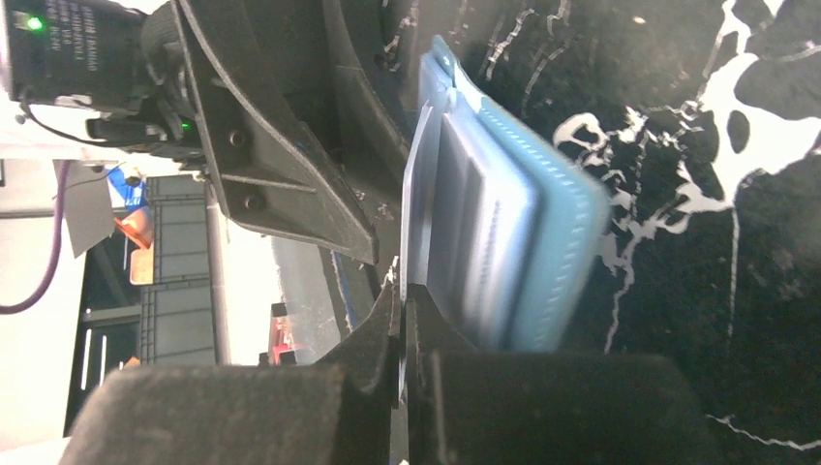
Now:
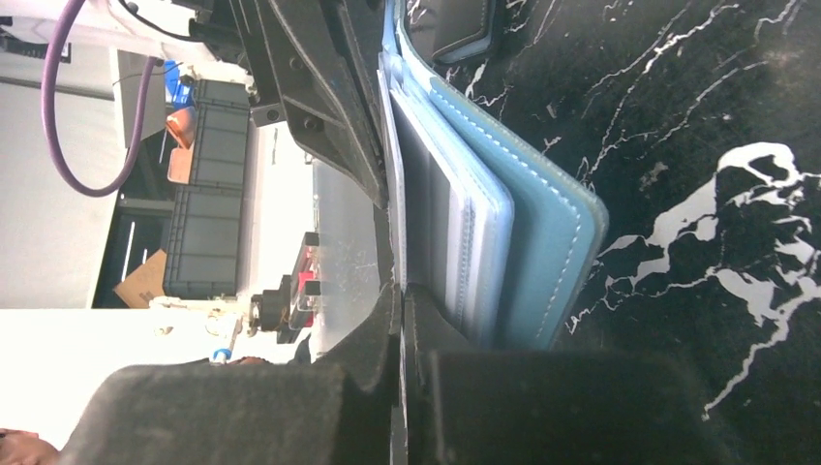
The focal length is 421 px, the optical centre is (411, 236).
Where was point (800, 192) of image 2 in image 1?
[609, 150]
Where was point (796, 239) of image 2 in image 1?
[618, 190]
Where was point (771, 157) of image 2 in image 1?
[584, 126]
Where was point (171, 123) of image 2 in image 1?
[127, 227]
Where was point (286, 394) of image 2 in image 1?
on the gripper
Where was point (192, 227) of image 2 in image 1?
[163, 326]
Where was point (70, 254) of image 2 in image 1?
[33, 384]
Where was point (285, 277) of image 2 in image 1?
[261, 355]
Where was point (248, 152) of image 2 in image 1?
[210, 239]
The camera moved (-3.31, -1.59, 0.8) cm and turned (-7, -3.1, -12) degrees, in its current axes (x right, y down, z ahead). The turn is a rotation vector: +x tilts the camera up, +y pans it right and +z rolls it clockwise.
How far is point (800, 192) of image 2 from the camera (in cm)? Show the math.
Same point in image 1: (609, 150)
Lens distortion: small
With the camera's turn undone = (609, 150) rotated by (7, 3.1, 12) degrees = (663, 141)
Shift in x = 663 - 800 = -137 px
Pixels from centre = 663 - 411 = 252 px
Depth = (focal length * move right - pixels from centre * move ahead) / shift = (421 * (-3.31) - 252 * 0.8) / (-137) = (-1393.51 - 201.6) / (-137) = -1595.11 / (-137) = 11.6 cm
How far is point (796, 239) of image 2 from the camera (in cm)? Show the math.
Same point in image 1: (618, 190)
Lens distortion: small
With the camera's turn undone = (618, 190) rotated by (7, 3.1, 12) degrees = (661, 184)
Shift in x = 661 - 796 = -135 px
Pixels from centre = 661 - 411 = 250 px
Depth = (focal length * move right - pixels from centre * move ahead) / shift = (421 * (-3.31) - 250 * 0.8) / (-135) = (-1393.51 - 200) / (-135) = -1593.51 / (-135) = 11.8 cm
